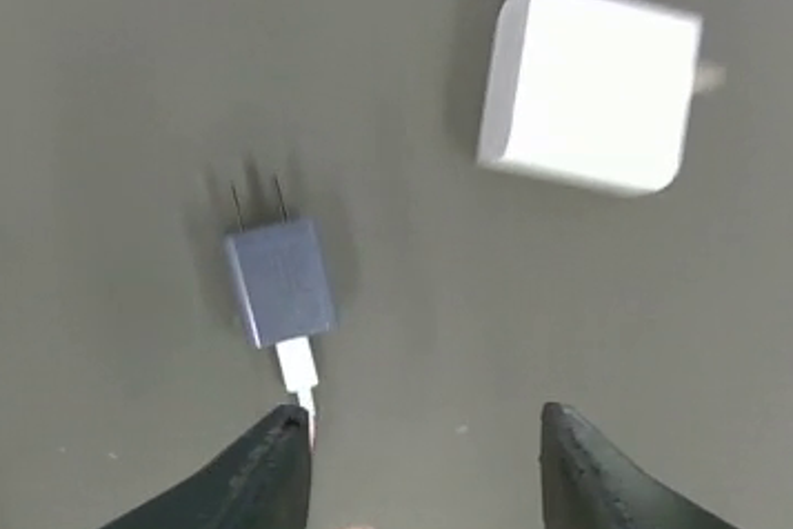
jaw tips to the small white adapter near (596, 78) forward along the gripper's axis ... 14.3 centimeters
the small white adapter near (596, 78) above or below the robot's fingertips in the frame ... above
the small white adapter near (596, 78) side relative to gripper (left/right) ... right
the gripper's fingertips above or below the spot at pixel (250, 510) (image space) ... above
